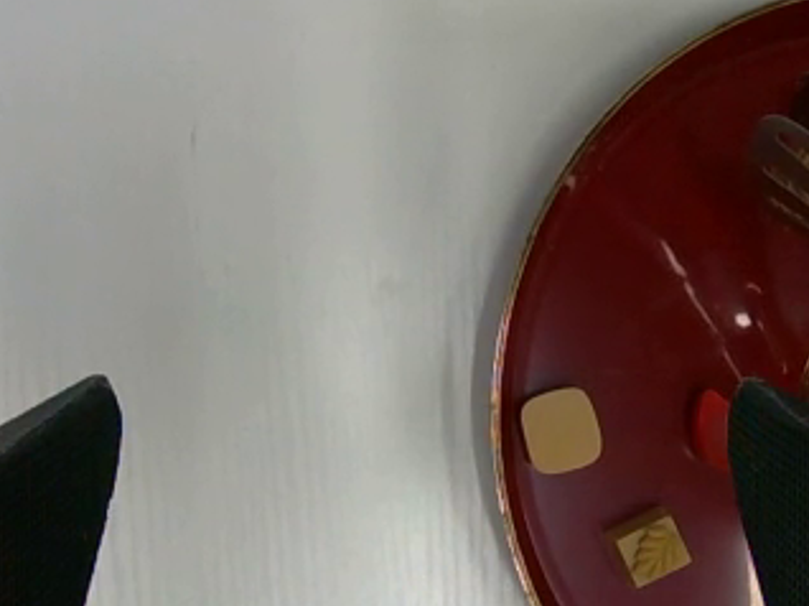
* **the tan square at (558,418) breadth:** 25 mm
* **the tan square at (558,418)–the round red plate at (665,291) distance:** 61 mm
